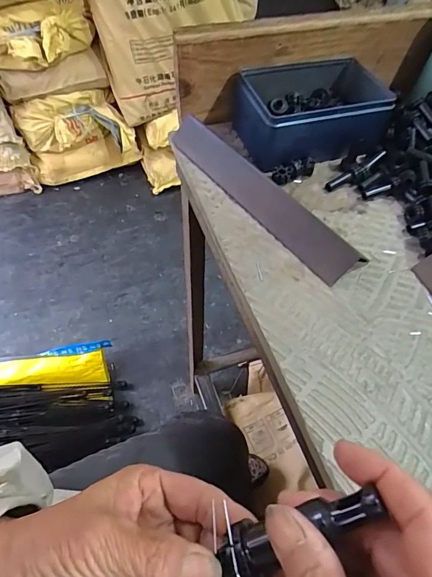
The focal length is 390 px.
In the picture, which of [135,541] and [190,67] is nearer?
[135,541]

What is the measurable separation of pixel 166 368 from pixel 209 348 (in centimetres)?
15.1

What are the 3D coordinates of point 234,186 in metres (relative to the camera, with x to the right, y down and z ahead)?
(0.018, -0.101, 0.389)

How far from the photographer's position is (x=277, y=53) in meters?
0.419

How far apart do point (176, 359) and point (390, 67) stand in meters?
0.885

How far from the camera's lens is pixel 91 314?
1236 millimetres

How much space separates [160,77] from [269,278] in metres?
1.211

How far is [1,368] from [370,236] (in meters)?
1.037

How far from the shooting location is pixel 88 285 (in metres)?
1.306

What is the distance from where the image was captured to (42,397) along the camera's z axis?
1.058m

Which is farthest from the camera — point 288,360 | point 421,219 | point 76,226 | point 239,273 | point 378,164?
point 76,226

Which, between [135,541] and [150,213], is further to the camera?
[150,213]

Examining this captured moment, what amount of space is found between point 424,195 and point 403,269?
0.086 metres

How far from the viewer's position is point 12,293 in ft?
4.243

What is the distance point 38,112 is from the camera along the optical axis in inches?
54.92

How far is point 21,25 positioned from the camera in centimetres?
120.6

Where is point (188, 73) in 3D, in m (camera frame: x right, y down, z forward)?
(-0.029, -0.223, 0.408)

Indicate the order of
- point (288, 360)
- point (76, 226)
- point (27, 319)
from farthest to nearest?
point (76, 226) > point (27, 319) > point (288, 360)

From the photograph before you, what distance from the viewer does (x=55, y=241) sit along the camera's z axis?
4.713ft

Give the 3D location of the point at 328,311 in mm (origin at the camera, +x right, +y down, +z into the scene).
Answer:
(91, 19, 320)

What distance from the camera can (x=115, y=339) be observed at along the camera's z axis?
47.04 inches

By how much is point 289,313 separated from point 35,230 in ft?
4.577

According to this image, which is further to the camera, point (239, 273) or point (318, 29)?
point (318, 29)
